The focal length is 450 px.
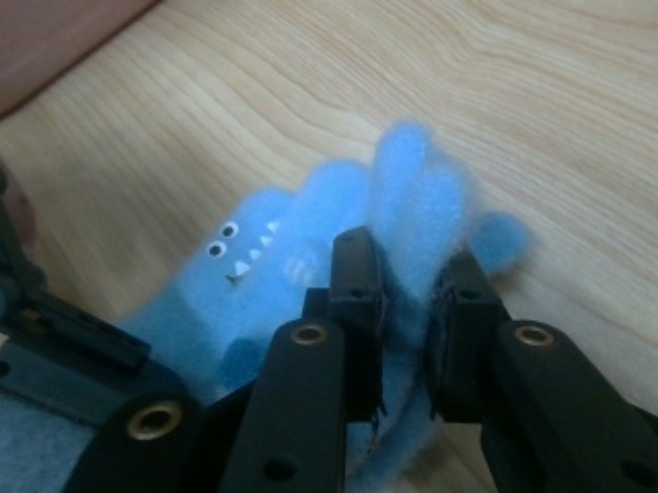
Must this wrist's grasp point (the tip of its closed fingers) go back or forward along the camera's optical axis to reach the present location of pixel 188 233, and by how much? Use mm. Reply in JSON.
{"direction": "forward", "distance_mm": 45}

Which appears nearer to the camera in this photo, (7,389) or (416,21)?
(7,389)

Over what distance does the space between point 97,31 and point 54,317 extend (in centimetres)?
18.1

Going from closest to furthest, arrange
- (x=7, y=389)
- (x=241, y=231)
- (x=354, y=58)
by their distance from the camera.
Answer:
(x=7, y=389) → (x=241, y=231) → (x=354, y=58)

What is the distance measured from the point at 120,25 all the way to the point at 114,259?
0.432 feet

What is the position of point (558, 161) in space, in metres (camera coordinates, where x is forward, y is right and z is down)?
(0.130, 0.069, -0.026)

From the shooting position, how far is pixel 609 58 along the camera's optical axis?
0.141 meters

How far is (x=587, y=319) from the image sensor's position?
10.9 centimetres

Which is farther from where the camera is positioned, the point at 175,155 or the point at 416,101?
the point at 175,155

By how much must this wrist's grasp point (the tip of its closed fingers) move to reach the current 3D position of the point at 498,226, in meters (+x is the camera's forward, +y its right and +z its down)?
(0.005, 0.031, -0.012)

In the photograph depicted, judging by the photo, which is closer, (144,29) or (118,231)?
(118,231)

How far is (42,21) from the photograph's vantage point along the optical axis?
0.659 ft

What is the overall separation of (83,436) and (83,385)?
0.011m

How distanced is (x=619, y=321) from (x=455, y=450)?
0.052 metres

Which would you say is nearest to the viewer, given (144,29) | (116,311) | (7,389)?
(7,389)

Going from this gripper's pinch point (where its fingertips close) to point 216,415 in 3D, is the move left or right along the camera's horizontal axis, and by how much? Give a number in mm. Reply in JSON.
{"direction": "left", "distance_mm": 29}

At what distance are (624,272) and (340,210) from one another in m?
0.075

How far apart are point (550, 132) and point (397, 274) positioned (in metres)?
0.085

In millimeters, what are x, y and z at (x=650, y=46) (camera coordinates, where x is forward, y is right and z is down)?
(139, 104, -65)

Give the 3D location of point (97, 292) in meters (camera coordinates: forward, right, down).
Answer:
(0.156, -0.079, 0.016)

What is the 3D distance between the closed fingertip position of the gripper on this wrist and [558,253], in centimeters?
4.8

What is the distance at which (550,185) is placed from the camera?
127 mm

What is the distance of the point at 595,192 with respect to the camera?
0.123 m

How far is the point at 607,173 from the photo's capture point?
0.406ft

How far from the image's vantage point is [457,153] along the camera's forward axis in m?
0.141

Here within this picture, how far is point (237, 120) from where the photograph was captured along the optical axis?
0.175 meters

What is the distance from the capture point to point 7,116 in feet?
0.717
